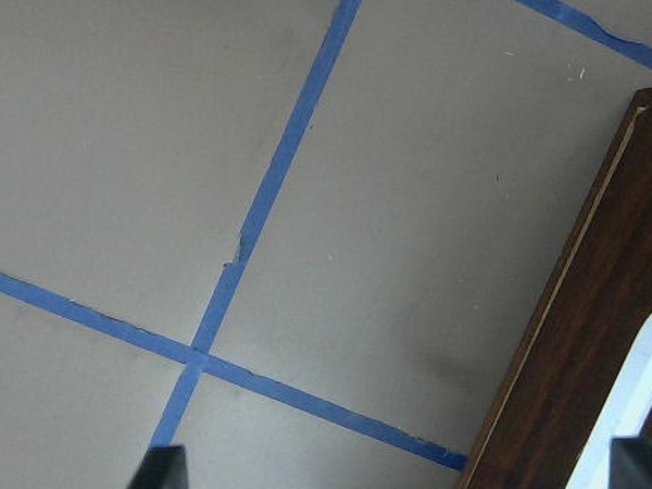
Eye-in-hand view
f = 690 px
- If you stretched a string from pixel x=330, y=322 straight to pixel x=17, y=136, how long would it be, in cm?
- About 18.5 cm, straight-line.
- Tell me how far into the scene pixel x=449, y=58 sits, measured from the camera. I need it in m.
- Close to 0.351 m.
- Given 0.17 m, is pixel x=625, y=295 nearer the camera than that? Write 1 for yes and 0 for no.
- 0
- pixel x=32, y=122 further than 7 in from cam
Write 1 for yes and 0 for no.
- 1
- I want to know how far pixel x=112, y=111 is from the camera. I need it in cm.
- About 34.6 cm.
